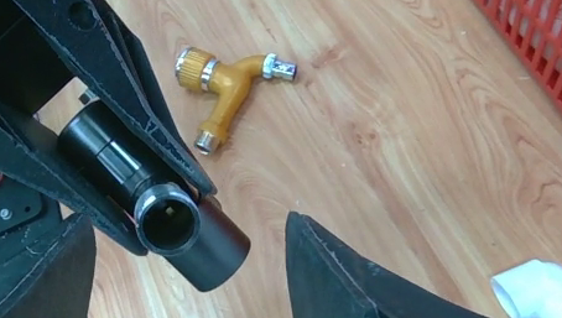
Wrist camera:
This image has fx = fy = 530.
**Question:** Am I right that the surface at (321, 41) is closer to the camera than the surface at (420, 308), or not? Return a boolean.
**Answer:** False

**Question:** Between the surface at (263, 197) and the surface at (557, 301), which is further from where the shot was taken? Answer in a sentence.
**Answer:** The surface at (263, 197) is farther.

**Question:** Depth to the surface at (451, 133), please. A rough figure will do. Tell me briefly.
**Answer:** Approximately 46cm.

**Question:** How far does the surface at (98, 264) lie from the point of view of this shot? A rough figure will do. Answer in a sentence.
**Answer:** The surface at (98, 264) sits about 44cm away.

